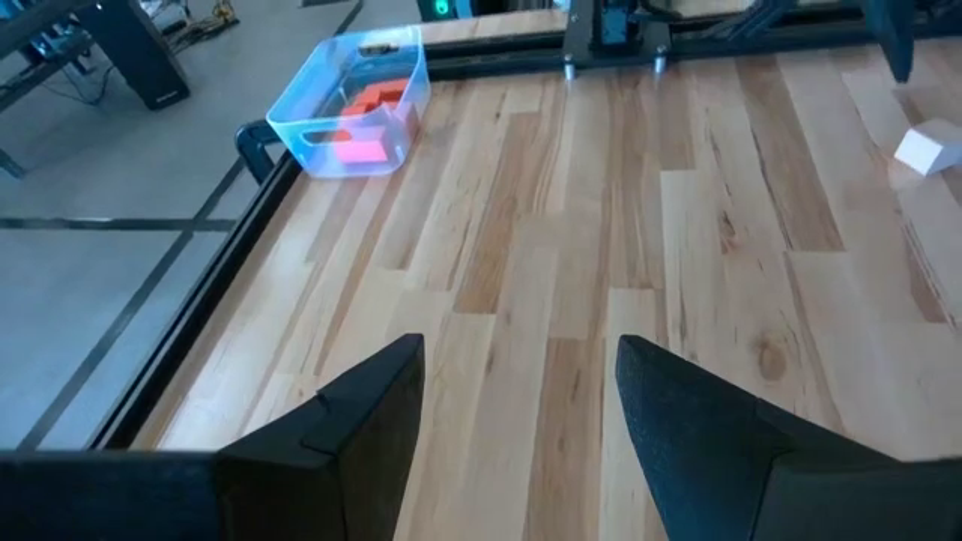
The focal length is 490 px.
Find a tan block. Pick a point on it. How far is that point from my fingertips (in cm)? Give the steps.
Where the fingertips would meet: at (529, 360), depth ~ 11.0 cm
Tan block: at (928, 149), depth ~ 39.5 cm
Ahead = object depth - fingertip depth = 39.5 - 11.0 = 28.5 cm
Right of the fingertips ~ 35.3 cm
Down from the fingertips ~ -12.2 cm
Distance = sqrt(ahead**2 + right**2 + down**2) = sqrt(28.5**2 + 35.3**2 + (-12.2)**2) = 47.0 cm
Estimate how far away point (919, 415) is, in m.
0.290
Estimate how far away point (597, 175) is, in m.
0.482
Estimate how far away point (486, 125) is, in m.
0.574
